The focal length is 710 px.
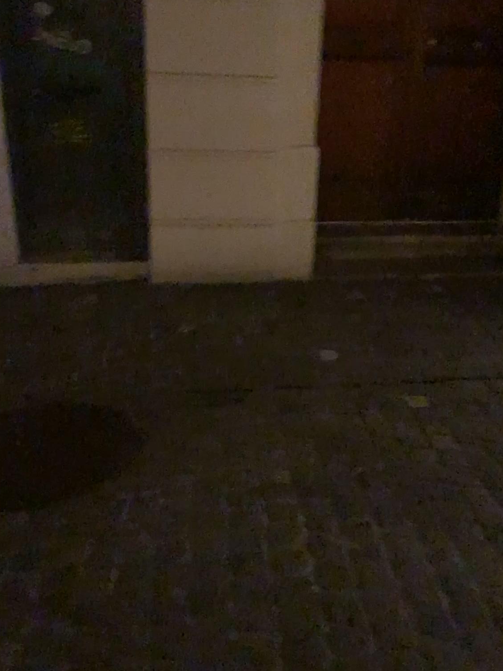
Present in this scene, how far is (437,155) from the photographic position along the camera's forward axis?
4533 mm

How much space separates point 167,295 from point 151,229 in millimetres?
377

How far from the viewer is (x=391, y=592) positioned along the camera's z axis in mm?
1840

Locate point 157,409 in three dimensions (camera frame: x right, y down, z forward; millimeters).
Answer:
(-362, 285, 2789)

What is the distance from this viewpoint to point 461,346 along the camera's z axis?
11.1 ft

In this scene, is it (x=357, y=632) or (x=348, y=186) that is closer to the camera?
(x=357, y=632)

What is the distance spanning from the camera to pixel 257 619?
174cm

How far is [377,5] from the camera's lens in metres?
4.10

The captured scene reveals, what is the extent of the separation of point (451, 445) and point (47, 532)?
1392 mm

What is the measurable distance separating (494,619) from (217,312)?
221 centimetres

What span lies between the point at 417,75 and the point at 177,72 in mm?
1609

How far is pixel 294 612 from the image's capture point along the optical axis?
177cm

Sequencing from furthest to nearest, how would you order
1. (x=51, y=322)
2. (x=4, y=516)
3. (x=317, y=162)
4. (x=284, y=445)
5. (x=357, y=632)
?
(x=317, y=162), (x=51, y=322), (x=284, y=445), (x=4, y=516), (x=357, y=632)

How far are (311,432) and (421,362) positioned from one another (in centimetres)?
83

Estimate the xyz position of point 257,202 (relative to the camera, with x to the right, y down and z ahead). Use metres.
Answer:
(0.04, -0.73, 3.89)

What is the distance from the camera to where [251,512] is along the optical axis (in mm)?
2166

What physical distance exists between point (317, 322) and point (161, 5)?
1726 millimetres

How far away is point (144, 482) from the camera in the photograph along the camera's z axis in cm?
232

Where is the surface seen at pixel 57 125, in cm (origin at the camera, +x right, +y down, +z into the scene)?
(-105, -114, 385)

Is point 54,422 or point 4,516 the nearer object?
point 4,516

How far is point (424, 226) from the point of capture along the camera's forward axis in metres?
4.67

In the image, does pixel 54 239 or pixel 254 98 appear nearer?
pixel 254 98

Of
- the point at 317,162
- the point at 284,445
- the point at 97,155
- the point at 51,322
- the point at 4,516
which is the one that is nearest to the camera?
the point at 4,516
